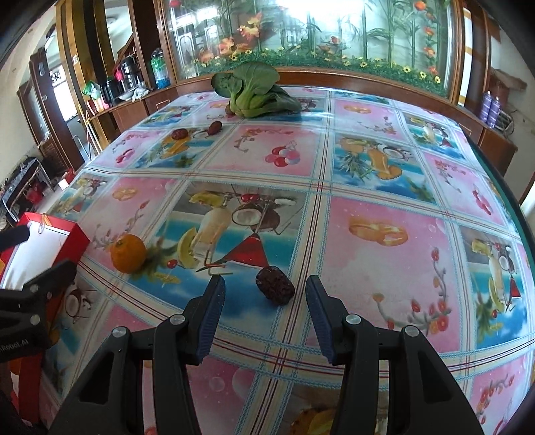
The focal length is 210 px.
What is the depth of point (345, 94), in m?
0.353
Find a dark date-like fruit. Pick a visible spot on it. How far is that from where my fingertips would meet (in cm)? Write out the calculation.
Where the fingertips would meet: at (266, 283), depth ≈ 12.9 cm
Dark date-like fruit: at (276, 286), depth ≈ 11.5 cm
Forward = object depth - fingertip depth = 11.5 - 12.9 = -1.4 cm
Right of the fingertips ≈ 0.5 cm
Down from the fingertips ≈ -0.2 cm
Total distance = √(forward² + right² + down²) = √((-1.4)² + 0.5² + (-0.2)²) = 1.5 cm
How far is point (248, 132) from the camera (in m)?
0.279
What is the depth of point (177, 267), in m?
0.144
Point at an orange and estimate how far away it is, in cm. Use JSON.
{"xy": [129, 251], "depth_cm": 13.1}
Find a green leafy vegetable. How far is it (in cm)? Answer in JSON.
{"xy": [251, 89], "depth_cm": 27.9}
